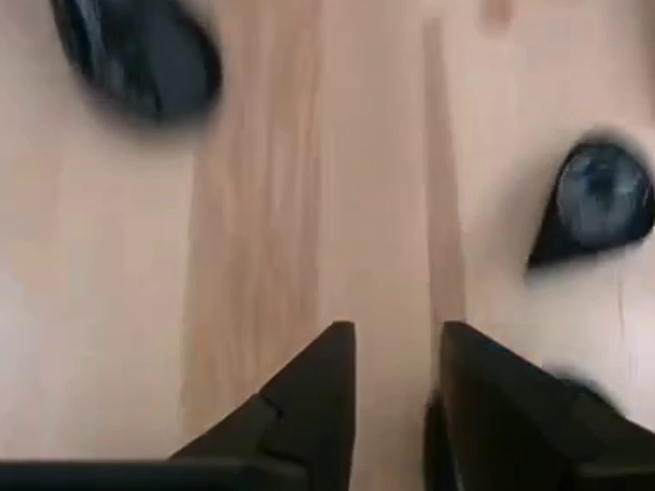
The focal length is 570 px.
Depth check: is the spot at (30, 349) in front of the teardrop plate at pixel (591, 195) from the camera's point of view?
Yep.
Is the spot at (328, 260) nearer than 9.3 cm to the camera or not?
Nope.
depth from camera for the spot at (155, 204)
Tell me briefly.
Estimated at 19.7 cm.
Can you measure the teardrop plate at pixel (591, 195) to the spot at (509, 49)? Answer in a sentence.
It's about 7.5 cm.
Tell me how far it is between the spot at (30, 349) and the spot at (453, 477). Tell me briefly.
15.0 cm
